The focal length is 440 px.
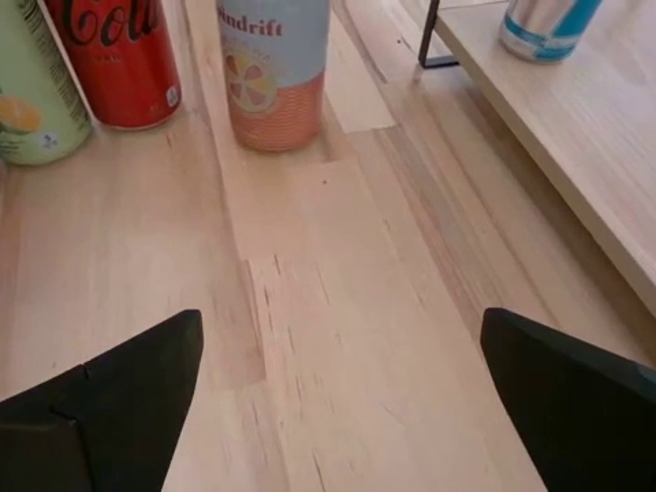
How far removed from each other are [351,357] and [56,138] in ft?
0.758

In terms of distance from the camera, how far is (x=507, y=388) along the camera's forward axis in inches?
3.83

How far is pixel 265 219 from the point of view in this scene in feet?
0.910

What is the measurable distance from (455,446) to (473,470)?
1.2 cm

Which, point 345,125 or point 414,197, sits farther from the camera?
point 345,125

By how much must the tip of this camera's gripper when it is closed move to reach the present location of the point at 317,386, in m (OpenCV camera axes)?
(-0.010, 0.050, 0.111)

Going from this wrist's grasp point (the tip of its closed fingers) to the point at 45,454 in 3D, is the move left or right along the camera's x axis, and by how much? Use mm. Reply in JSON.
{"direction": "left", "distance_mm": 39}

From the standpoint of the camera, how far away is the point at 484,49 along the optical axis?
1.052 feet

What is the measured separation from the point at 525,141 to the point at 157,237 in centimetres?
23.4

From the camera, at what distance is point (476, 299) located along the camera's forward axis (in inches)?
10.08

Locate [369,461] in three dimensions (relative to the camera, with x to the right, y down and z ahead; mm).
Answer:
(19, 99, 203)

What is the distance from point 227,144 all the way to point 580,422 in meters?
0.281

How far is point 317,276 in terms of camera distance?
256 mm

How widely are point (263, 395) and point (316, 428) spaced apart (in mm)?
30

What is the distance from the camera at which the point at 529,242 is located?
0.926 feet

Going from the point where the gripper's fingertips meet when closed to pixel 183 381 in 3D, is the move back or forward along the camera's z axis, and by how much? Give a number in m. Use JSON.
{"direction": "back", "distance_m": 0.018}

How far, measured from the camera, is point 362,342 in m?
0.236

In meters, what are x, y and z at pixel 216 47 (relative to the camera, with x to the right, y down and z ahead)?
(-0.097, -0.172, 0.379)

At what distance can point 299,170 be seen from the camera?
0.304 meters

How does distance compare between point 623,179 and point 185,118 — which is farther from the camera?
point 185,118

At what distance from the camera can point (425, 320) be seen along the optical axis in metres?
0.246

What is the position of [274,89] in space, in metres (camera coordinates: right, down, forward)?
(-0.033, -0.094, 0.265)

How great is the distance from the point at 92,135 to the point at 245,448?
240mm

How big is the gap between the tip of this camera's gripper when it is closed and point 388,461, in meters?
0.125

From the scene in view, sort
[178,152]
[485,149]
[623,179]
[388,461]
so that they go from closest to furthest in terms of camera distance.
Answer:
[388,461] < [623,179] < [178,152] < [485,149]

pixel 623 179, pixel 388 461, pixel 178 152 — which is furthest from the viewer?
pixel 178 152

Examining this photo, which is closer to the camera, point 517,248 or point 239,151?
point 517,248
